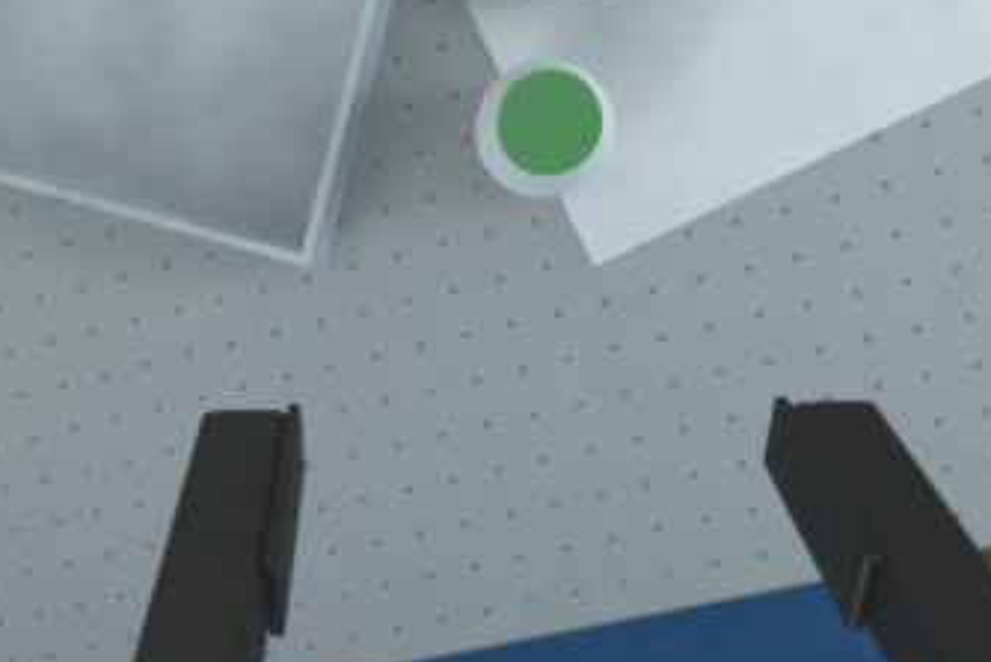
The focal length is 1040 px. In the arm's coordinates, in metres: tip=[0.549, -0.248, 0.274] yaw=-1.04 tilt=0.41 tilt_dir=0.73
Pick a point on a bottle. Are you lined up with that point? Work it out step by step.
Bottle: pixel (544, 129)
Where the gripper would land: (509, 282)
Gap right in the picture: about 0.008 m
Gap up in the picture: about 0.052 m
Picture right, in the arm's axes = (cos(yaw), sin(yaw)) = (cos(-1.04), sin(-1.04)) = (0.506, -0.862)
Picture up, in the arm's axes = (-sin(yaw), cos(yaw)) = (0.862, 0.506)
Move = gap right * picture right + gap up * picture up = 0.008 * (0.506, -0.862) + 0.052 * (0.862, 0.506) = (0.049, 0.019) m
Goal = tip + move = (0.549, -0.248) + (0.049, 0.019) = (0.598, -0.229) m
Distance to move = sqrt(0.049^2 + 0.019^2) = 0.053 m
Lined up (within 0.02 m)? 0.053 >= 0.02, so no
